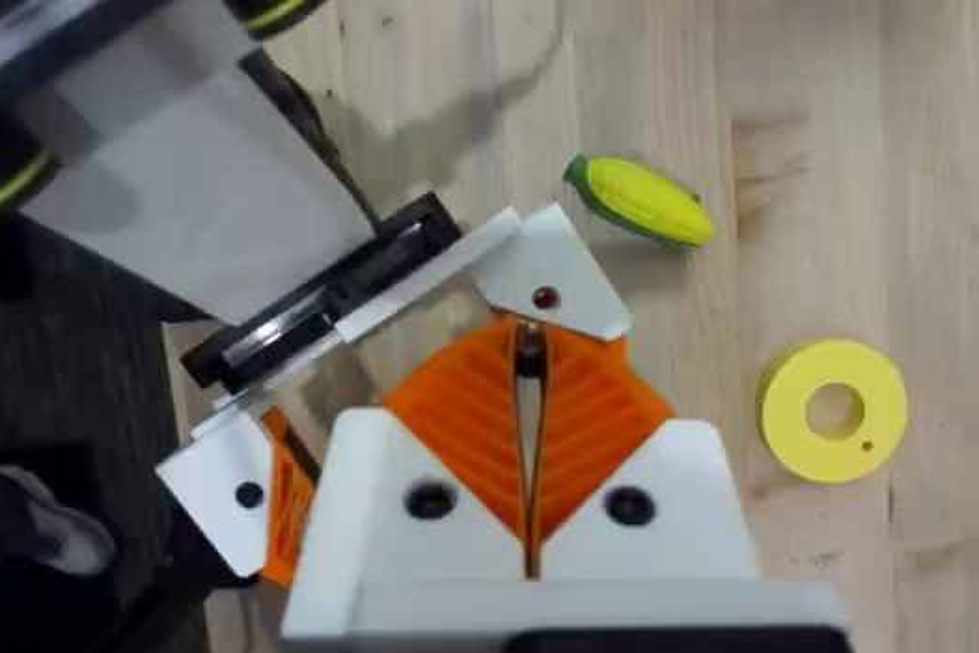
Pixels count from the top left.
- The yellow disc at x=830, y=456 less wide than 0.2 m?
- Yes.
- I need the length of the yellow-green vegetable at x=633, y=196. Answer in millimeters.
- I'd say 91 mm.
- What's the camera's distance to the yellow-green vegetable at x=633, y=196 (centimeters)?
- I'd estimate 38.4 cm.
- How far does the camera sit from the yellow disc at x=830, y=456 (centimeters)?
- Close to 41.7 cm.
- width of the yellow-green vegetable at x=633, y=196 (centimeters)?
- Looks like 3.5 cm.
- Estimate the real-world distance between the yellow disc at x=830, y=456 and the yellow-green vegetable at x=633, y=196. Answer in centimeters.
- I'd say 20.1 cm.
